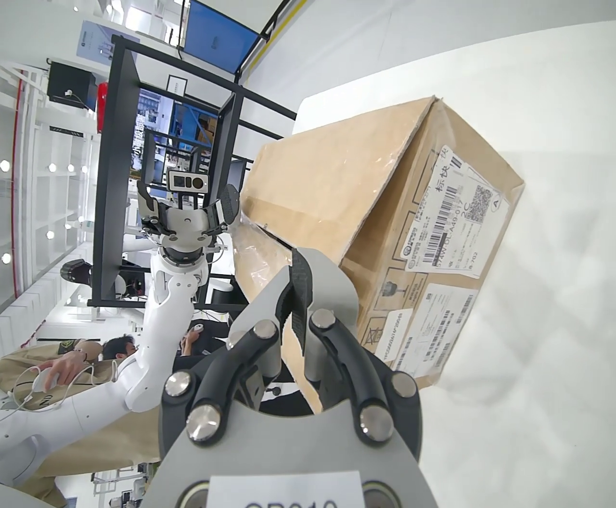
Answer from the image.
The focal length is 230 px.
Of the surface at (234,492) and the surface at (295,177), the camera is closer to the surface at (234,492).
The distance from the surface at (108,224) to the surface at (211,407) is 862 mm.
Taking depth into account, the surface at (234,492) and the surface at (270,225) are 230 mm apart.
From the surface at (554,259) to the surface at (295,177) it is 249 mm.
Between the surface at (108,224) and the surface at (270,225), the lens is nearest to the surface at (270,225).
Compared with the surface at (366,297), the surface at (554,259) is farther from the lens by 31 mm.
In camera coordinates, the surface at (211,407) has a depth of 62 mm.
